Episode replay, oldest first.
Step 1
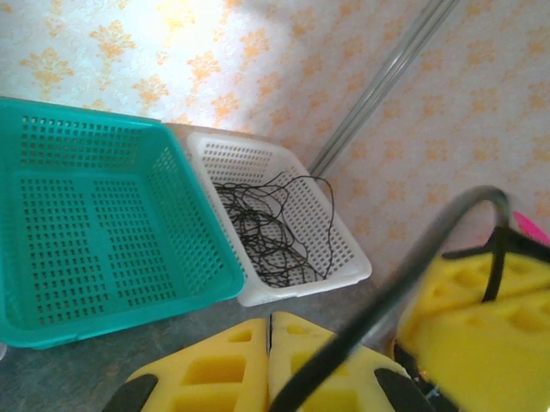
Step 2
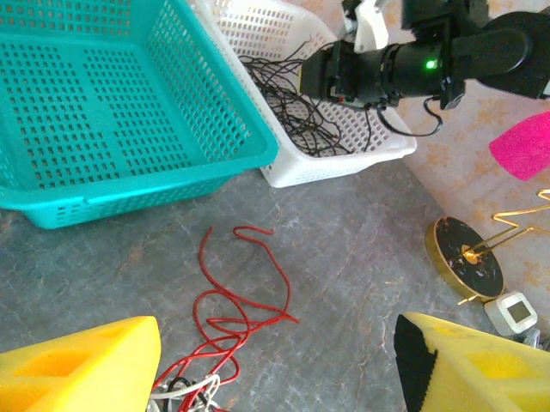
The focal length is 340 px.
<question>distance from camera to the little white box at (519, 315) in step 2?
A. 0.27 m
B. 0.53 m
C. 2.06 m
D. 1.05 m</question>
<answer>B</answer>
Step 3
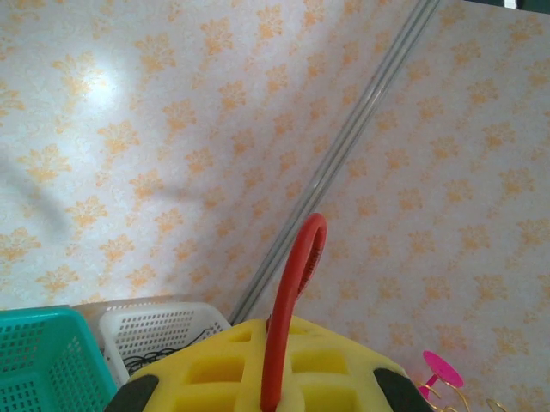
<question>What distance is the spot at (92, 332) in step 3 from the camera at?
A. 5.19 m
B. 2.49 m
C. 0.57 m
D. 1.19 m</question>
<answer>C</answer>
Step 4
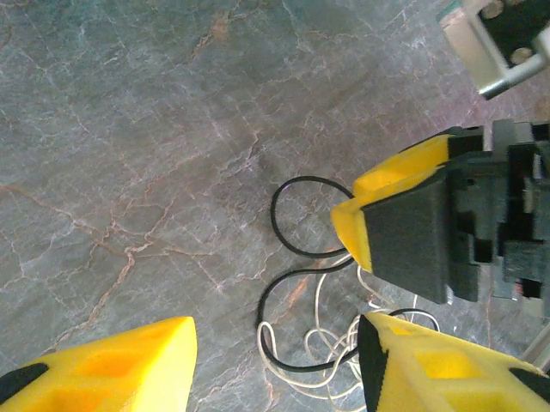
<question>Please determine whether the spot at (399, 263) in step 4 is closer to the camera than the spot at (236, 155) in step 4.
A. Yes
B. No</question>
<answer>A</answer>
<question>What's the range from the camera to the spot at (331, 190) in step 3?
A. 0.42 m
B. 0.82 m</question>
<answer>B</answer>
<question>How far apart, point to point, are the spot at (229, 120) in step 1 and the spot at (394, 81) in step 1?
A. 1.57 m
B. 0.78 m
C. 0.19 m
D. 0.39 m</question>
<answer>D</answer>
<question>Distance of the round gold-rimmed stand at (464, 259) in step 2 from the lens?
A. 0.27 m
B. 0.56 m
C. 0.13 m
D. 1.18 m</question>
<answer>B</answer>
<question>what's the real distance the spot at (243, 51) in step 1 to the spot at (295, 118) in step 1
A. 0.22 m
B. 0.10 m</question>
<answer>A</answer>
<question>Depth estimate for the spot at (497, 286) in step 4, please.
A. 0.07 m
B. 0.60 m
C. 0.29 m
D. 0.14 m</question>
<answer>D</answer>
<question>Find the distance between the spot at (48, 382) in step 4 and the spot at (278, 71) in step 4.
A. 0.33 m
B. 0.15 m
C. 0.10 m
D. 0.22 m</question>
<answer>D</answer>
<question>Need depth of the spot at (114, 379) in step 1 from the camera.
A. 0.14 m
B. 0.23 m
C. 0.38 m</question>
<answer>C</answer>
